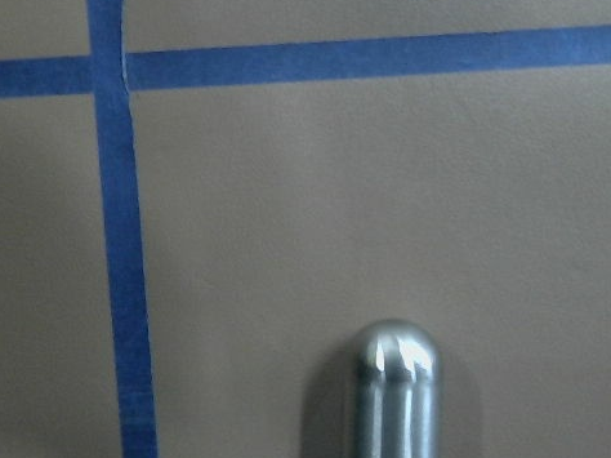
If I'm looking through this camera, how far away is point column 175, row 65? about 15.8 cm
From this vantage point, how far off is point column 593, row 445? about 15.7 cm
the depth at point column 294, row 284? about 16.0 cm
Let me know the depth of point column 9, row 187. about 16.4 cm
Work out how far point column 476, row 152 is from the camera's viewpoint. about 15.3 cm
